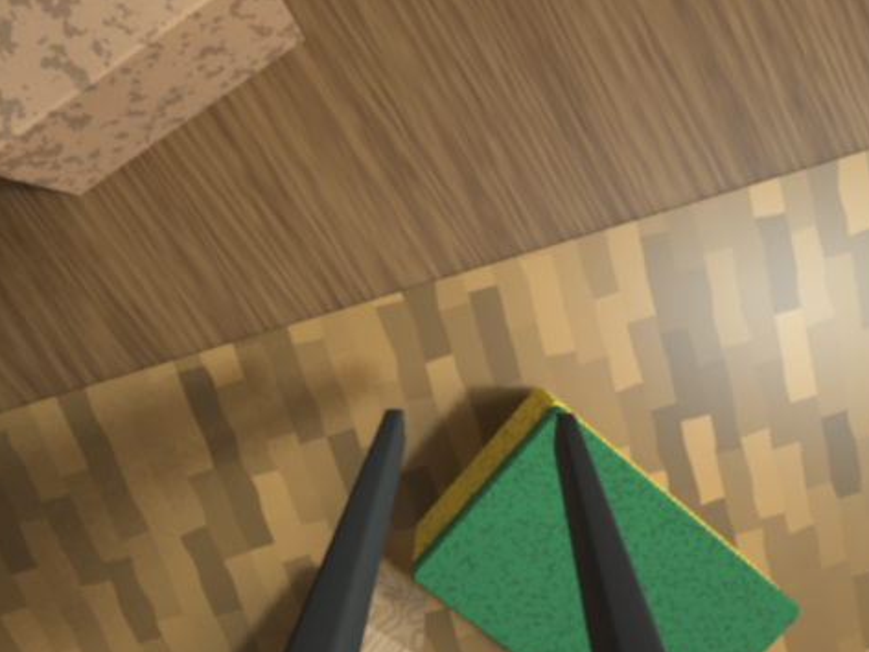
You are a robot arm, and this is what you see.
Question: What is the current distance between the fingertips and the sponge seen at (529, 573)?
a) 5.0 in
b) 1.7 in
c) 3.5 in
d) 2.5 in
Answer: d)

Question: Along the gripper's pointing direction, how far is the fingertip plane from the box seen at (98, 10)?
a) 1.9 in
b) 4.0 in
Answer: a)

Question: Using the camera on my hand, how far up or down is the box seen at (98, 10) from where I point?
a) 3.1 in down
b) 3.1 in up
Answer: b)

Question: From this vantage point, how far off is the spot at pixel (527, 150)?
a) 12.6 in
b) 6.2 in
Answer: b)

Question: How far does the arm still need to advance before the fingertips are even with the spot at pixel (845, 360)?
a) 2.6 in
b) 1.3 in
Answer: a)

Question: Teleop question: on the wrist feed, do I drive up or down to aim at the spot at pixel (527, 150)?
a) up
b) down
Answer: a)

